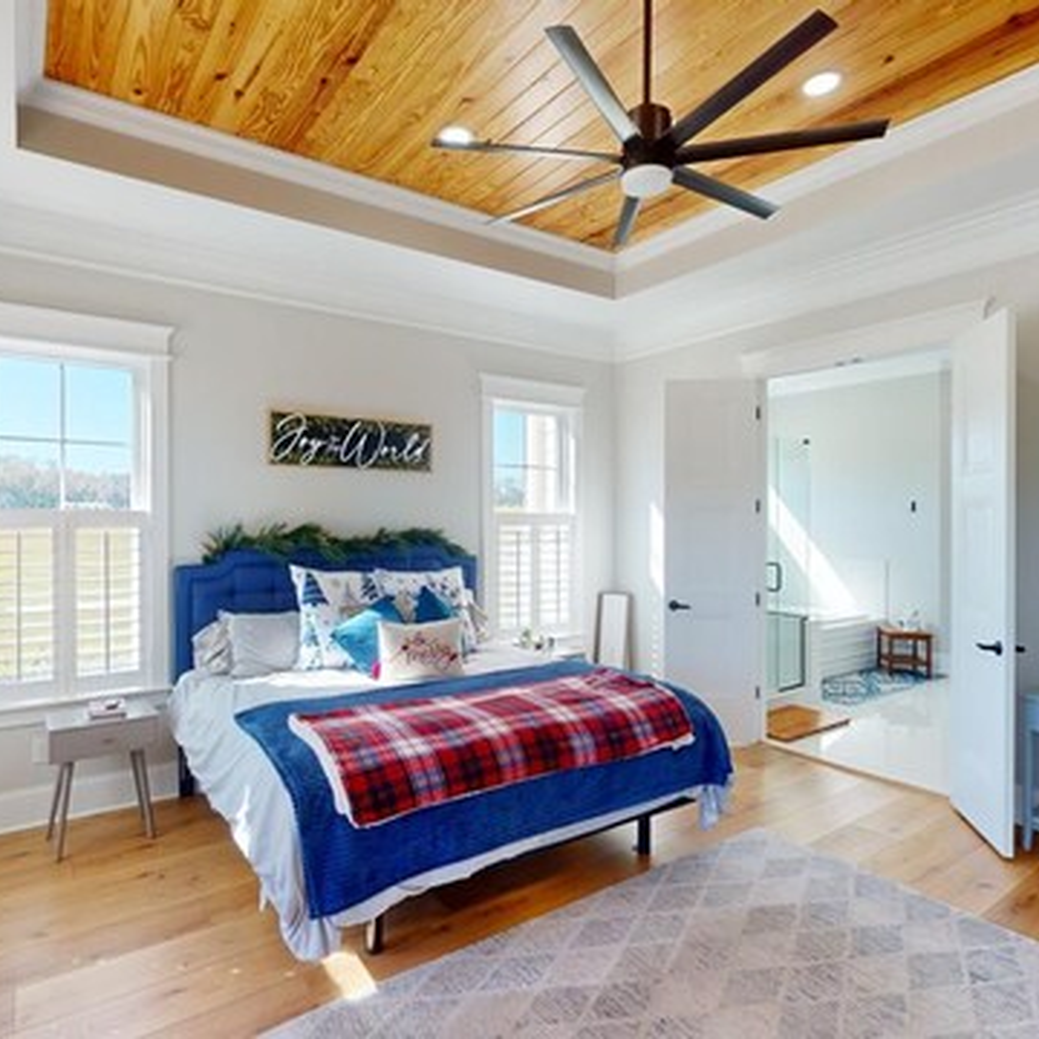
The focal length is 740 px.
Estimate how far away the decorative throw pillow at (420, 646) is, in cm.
343.6
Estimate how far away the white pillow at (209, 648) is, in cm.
366.3
